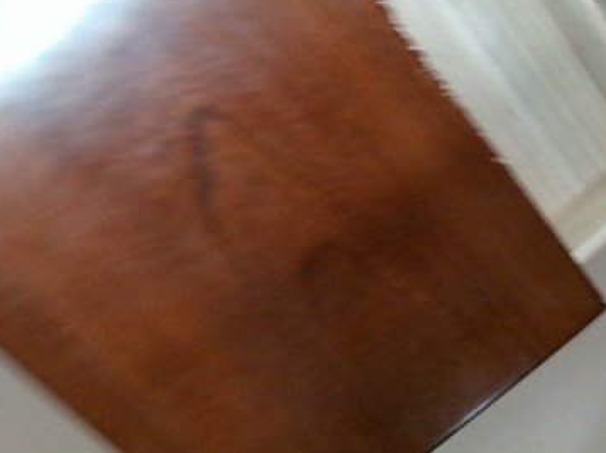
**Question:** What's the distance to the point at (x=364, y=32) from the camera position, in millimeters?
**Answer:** 308 mm.

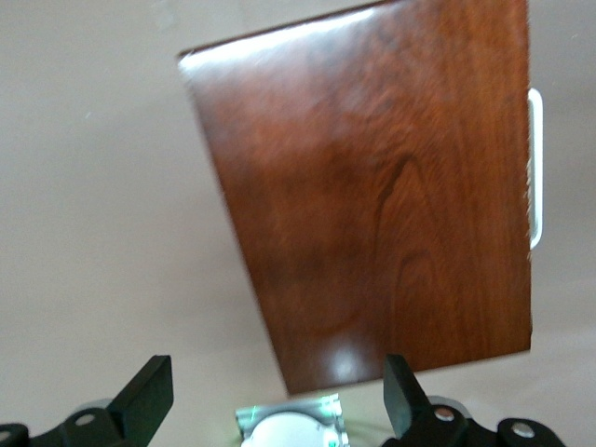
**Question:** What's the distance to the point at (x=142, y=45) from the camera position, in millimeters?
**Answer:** 450 mm.

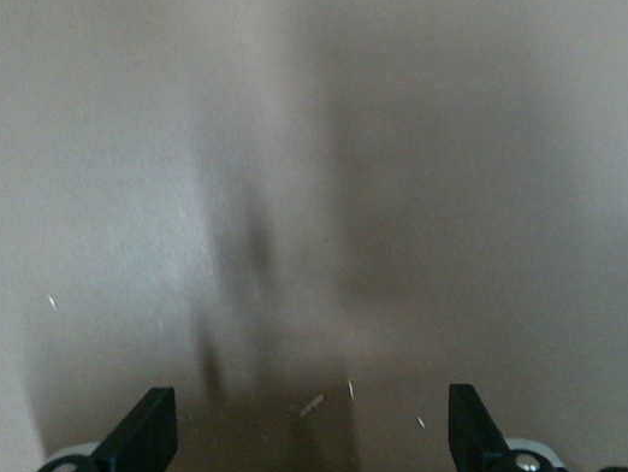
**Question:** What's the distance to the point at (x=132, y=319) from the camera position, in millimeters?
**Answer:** 254 mm.

